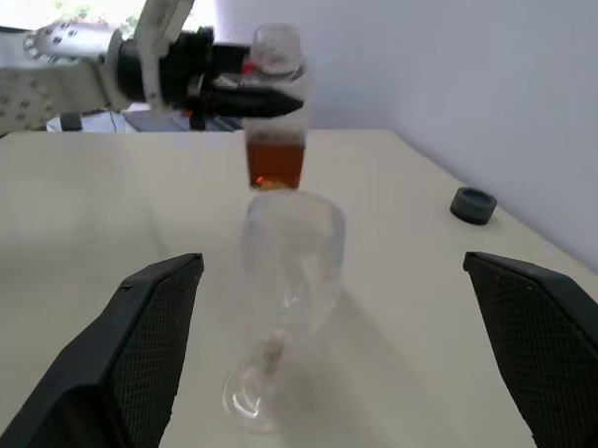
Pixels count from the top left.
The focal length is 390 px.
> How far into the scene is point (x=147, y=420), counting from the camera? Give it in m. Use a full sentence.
The camera is separated from point (x=147, y=420) by 0.067 m.
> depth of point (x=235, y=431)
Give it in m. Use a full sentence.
The estimated depth of point (x=235, y=431) from the camera is 0.299 m.
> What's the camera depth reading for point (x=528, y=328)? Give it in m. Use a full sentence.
From where the picture was taken, point (x=528, y=328) is about 0.077 m away.
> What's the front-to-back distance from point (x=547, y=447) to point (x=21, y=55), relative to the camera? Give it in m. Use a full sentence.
In this image, point (x=21, y=55) is behind point (x=547, y=447) by roughly 0.226 m.
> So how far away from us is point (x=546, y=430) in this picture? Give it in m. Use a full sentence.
The distance between the lens and point (x=546, y=430) is 0.072 m.
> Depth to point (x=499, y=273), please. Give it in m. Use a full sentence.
The z-distance from the camera to point (x=499, y=273) is 0.089 m.
